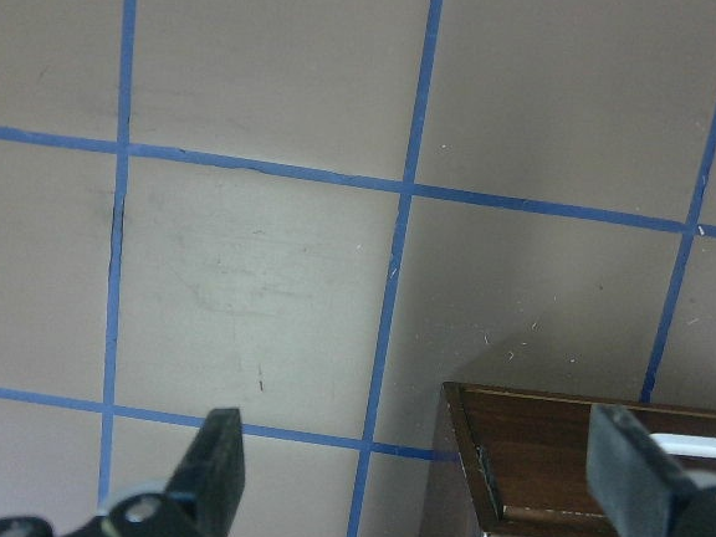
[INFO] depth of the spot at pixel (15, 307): 52.0 cm
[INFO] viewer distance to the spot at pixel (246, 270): 50.2 cm
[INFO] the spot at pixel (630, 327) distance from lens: 49.4 cm
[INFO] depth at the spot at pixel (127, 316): 51.6 cm
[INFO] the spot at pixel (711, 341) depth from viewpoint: 49.3 cm
